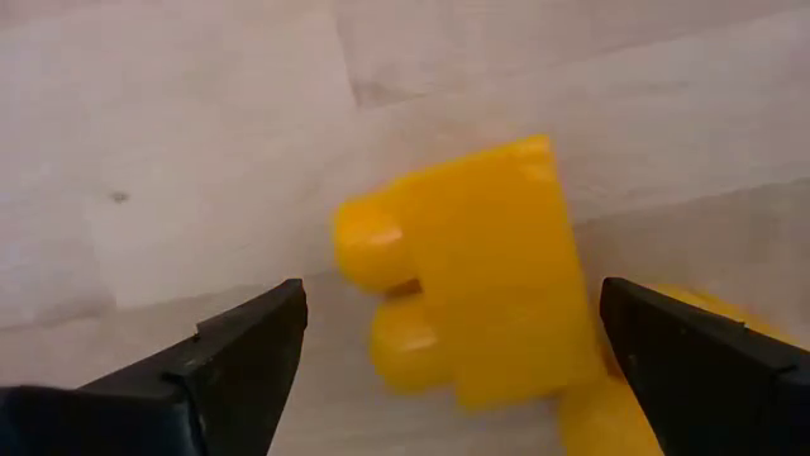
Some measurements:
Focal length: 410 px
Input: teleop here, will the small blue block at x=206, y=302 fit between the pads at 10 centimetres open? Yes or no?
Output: I don't see any small blue block in this image.
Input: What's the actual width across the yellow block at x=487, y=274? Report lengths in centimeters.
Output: 5.5 centimetres
